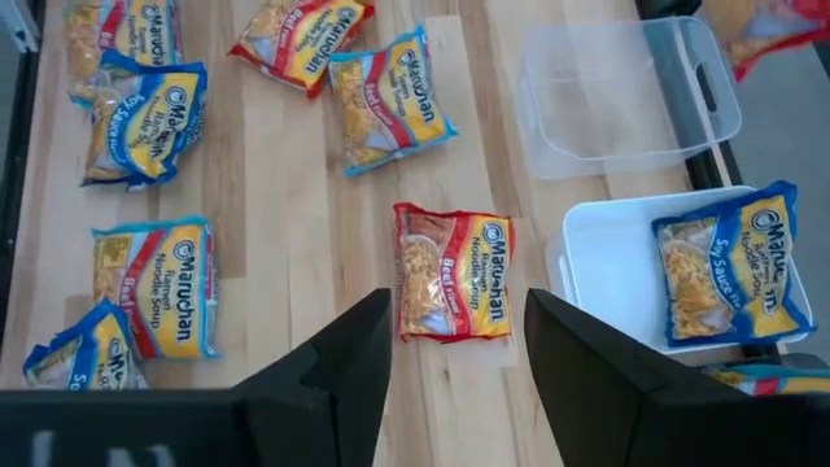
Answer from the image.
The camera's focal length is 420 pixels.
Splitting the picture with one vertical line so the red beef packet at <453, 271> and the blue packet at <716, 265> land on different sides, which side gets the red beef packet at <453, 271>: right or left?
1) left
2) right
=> 1)
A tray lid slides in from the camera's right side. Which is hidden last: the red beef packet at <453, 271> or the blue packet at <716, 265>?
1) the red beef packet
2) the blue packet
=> 1)
